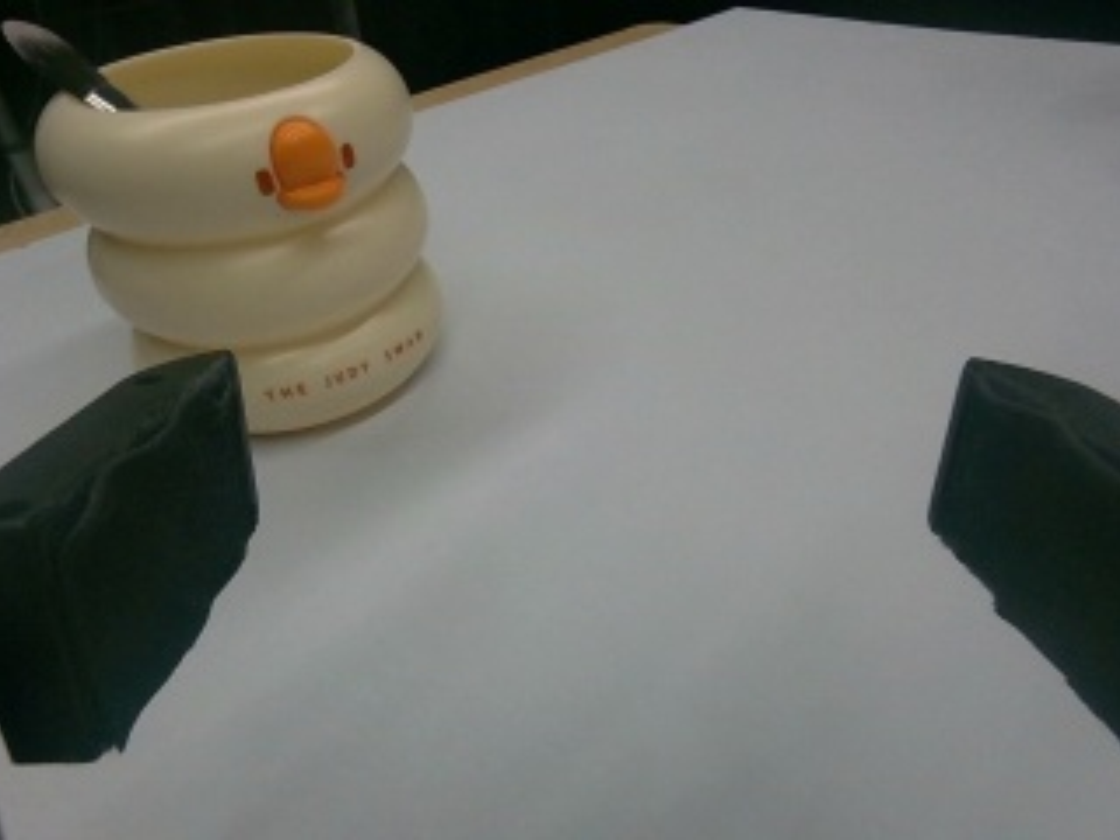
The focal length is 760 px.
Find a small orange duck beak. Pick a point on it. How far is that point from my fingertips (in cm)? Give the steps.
Where the fingertips would meet: pixel (607, 433), depth: about 11.2 cm
Small orange duck beak: pixel (306, 180), depth: about 19.0 cm
Ahead = object depth - fingertip depth = 19.0 - 11.2 = 7.8 cm
Right of the fingertips: about -6.8 cm
Down from the fingertips: about -6.2 cm
Straight-line distance = sqrt(ahead^2 + right^2 + down^2) = sqrt(7.8^2 + (-6.8)^2 + (-6.2)^2) = 12.1 cm
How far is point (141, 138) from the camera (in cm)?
18.4
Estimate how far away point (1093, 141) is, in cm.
39.9
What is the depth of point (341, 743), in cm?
15.8
